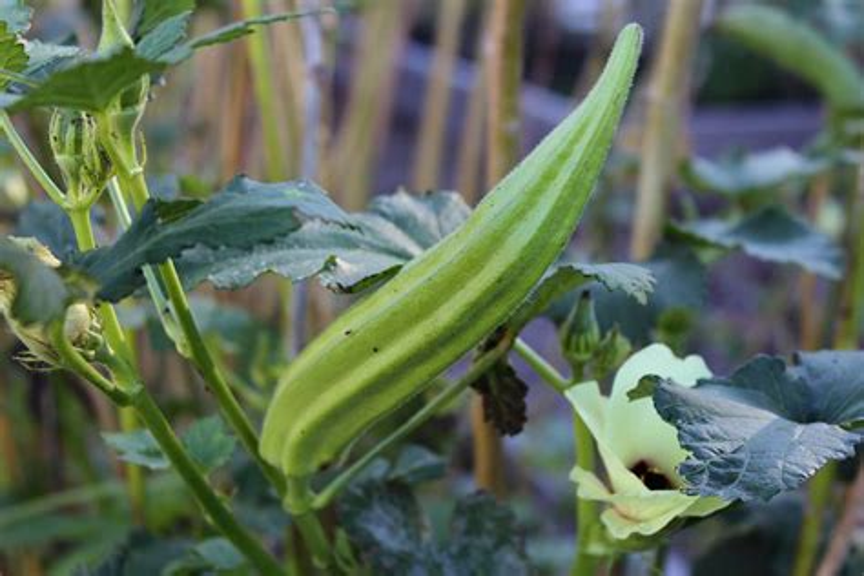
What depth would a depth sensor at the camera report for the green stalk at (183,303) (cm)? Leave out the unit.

45

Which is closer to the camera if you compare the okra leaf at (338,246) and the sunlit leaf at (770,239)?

okra leaf

